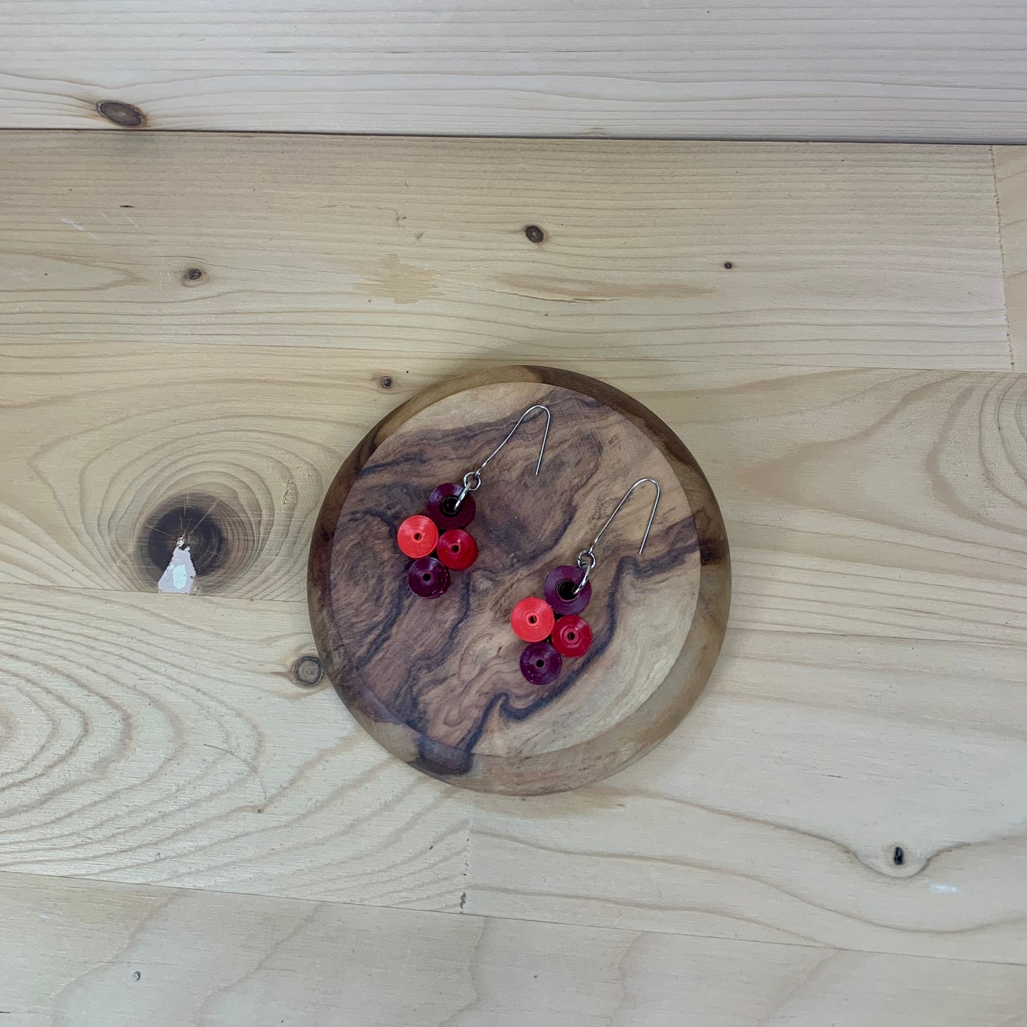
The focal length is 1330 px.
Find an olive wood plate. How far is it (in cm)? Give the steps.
Location: (521, 539)
Endpoints: (416, 767), (629, 397)
Apparent size = √((629 - 416)² + (767 - 397)²) = 427 px
True size ≈ 9.8 cm
Depth = focal length × true size / apparent size = 1330 × 9.8 / 427 = 30.5 cm
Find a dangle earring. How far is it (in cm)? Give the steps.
Location: (564, 607)
Endpoints: (525, 676), (644, 477)
Apparent size = √((644 - 525)² + (676 - 477)²) = 232 px
True size ≈ 5.1 cm
Depth = focal length × true size / apparent size = 1330 × 5.1 / 232 = 29.2 cm
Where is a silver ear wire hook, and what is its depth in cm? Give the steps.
Location: (590, 551)
Endpoints: (574, 593), (658, 482)
Apparent size = √((658 - 574)² + (593 - 482)²) = 139 px
True size ≈ 3.2 cm
Depth = focal length × true size / apparent size = 1330 × 3.2 / 139 = 30.6 cm
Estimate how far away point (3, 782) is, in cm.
32.2
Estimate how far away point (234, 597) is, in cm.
32.8
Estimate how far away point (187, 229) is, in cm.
34.9
